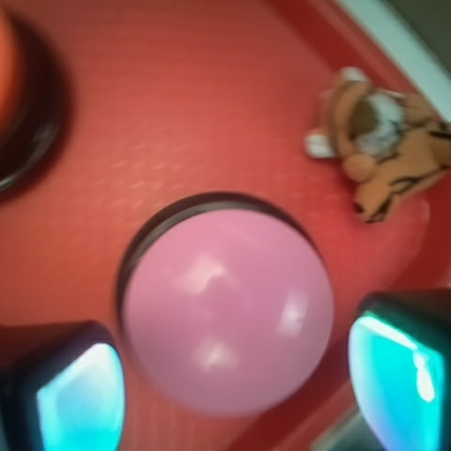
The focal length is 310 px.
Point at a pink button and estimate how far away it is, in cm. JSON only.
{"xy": [227, 310], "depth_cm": 10.2}
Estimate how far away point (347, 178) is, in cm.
14.7
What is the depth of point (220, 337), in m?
0.10
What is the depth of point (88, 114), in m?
0.13
